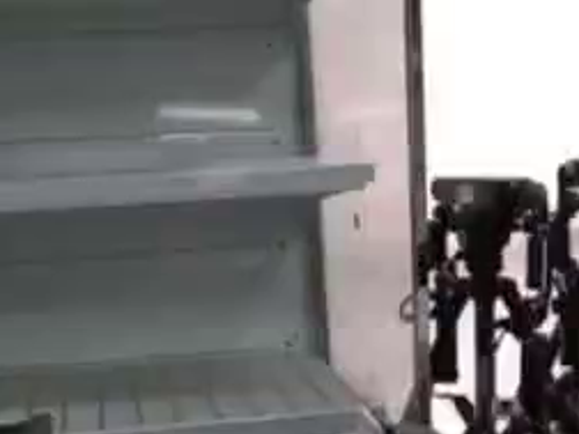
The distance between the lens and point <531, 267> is 123 cm.
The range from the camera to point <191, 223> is 145 cm.
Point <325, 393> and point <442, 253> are 38 cm apart.
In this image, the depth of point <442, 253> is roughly 146 cm.
